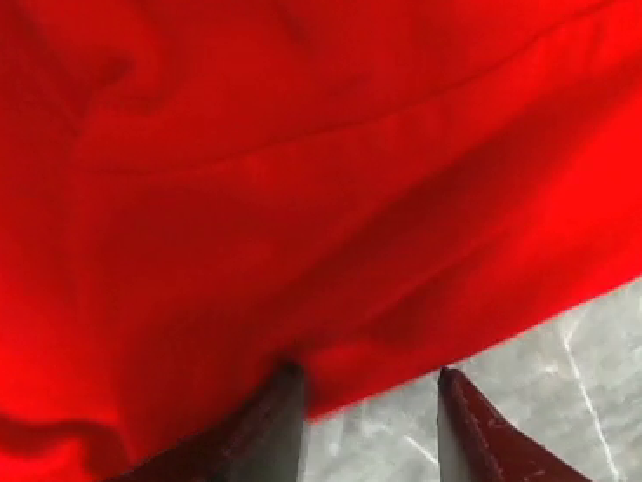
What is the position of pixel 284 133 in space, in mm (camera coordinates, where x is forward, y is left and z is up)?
(118, 6, 18)

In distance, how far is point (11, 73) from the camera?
0.106m

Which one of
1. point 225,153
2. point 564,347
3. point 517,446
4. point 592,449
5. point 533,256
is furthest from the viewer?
point 592,449

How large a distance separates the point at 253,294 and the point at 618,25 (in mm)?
82

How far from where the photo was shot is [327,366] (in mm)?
146

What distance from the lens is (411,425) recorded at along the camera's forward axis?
172 millimetres

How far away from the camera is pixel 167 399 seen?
0.141m

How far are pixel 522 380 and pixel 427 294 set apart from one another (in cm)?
5.2

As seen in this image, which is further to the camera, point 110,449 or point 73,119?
point 110,449

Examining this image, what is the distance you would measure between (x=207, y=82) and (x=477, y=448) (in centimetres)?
6.9

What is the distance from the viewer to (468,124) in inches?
4.82

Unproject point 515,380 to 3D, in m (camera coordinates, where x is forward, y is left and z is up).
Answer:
(0.170, -0.051, -0.036)

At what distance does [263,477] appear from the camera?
0.106m

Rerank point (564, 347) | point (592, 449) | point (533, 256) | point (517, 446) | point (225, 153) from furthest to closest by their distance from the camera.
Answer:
point (592, 449) → point (564, 347) → point (533, 256) → point (225, 153) → point (517, 446)

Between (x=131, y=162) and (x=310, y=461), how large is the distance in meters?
0.095

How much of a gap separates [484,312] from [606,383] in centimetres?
6.4

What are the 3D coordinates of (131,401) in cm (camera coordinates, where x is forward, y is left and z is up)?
(14.0, 3.8, -3.3)

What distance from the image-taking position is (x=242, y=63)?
111 millimetres

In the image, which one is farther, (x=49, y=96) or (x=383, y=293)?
(x=383, y=293)

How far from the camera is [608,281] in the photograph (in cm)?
14.7

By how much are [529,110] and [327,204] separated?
40 mm

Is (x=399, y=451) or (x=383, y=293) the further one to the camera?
(x=399, y=451)

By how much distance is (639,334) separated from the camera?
0.170m
